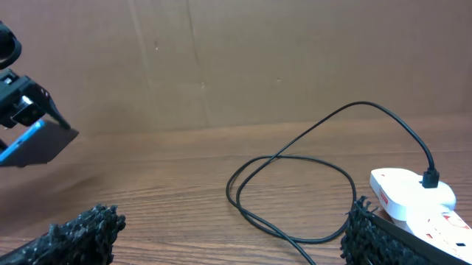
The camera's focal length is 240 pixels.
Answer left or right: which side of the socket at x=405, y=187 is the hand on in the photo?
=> Left.
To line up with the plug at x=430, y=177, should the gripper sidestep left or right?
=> Right.
